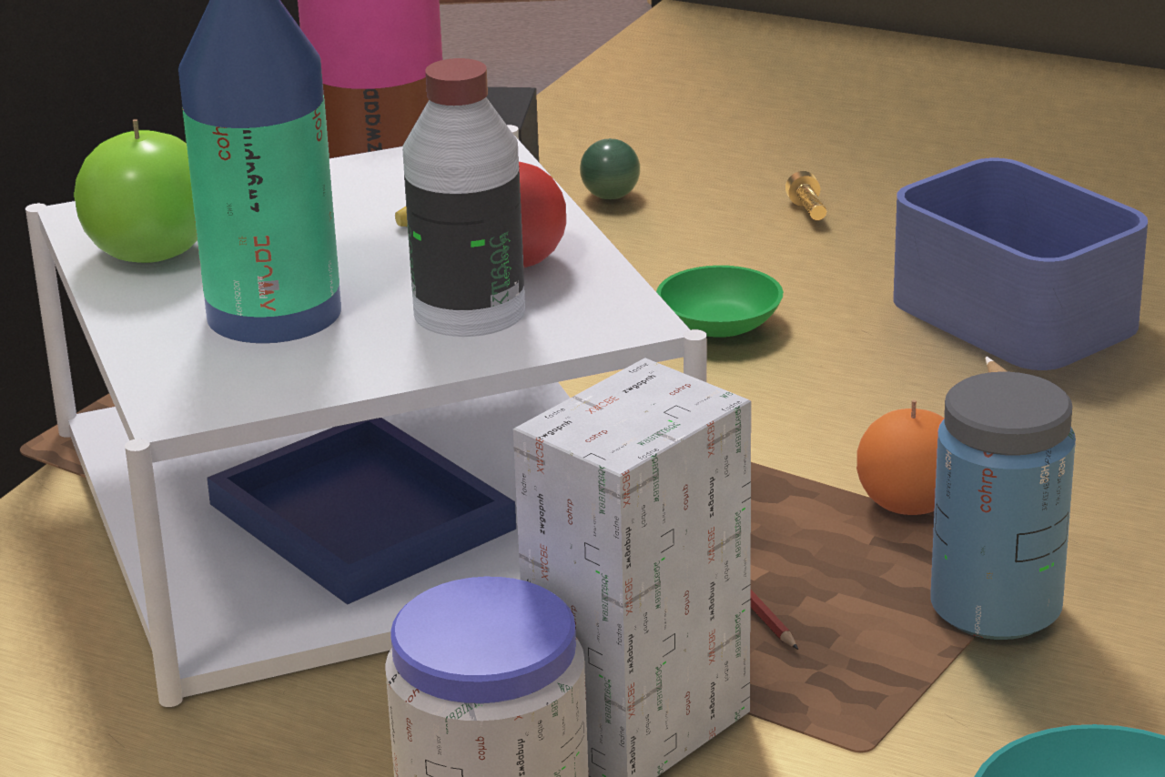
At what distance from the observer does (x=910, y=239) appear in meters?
1.56

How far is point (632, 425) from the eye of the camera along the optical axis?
111.1cm

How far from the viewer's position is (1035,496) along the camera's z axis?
3.989ft

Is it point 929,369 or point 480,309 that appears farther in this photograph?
point 929,369

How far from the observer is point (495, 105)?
5.576 ft

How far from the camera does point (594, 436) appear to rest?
1104mm

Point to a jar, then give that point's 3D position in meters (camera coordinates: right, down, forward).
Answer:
(487, 683), at (-0.041, 0.127, 1.069)

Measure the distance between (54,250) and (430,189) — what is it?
0.26 m

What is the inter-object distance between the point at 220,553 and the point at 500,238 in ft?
0.80

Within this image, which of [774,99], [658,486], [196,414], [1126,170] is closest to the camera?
[658,486]

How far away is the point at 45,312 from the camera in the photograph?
4.706 feet

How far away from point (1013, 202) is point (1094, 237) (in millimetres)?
70

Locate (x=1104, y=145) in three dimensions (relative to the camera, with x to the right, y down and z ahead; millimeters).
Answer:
(381, -178, 1814)

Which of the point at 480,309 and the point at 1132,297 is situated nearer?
the point at 480,309

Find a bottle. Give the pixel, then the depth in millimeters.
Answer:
[463,207], 1219 millimeters

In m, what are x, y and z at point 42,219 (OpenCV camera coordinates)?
(-0.303, -0.095, 1.394)

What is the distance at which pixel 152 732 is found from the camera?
121.4 centimetres

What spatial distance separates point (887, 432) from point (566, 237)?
8.04 inches

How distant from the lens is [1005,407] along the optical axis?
1220 mm
